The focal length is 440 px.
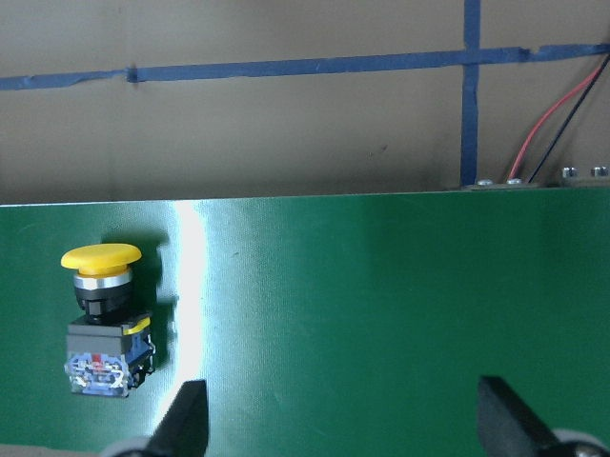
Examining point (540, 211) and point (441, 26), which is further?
point (441, 26)

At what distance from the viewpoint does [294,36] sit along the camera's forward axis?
0.305 metres

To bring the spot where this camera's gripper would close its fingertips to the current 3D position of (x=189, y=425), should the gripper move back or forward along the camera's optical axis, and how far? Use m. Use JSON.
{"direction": "back", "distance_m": 0.037}

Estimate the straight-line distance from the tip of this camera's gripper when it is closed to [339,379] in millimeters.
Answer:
88

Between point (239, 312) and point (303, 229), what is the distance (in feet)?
0.197

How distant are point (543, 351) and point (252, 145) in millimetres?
220

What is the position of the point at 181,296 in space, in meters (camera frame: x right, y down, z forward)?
(-0.072, 0.039, 0.256)

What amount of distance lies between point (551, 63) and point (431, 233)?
150 millimetres

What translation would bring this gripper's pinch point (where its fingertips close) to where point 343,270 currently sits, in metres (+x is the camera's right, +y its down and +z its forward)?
(0.008, -0.035, 0.081)

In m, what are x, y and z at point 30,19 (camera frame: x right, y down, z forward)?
(-0.209, -0.159, 0.333)

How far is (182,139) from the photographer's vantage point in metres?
0.321

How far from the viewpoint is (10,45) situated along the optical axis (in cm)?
33.7

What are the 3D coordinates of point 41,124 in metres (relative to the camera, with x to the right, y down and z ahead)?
(-0.202, -0.080, 0.337)

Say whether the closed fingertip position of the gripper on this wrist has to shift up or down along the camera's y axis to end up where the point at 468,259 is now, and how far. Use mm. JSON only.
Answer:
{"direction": "up", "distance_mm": 42}

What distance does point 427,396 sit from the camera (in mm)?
237

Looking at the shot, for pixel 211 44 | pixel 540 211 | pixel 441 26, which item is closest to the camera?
pixel 540 211

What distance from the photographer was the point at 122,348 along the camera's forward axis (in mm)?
235

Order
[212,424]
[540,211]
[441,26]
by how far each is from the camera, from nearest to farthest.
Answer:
[540,211]
[212,424]
[441,26]

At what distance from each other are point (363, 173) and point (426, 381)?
13.9cm

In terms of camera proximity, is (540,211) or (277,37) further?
(277,37)

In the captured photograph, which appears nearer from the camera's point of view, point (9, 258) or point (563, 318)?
point (563, 318)

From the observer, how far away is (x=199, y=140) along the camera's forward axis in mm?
319

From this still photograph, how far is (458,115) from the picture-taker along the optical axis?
11.49 inches

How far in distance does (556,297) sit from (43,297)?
29.1cm

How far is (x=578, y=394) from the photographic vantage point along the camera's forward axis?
0.226 m

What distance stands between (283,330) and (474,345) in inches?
4.02

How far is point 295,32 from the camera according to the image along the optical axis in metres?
0.305
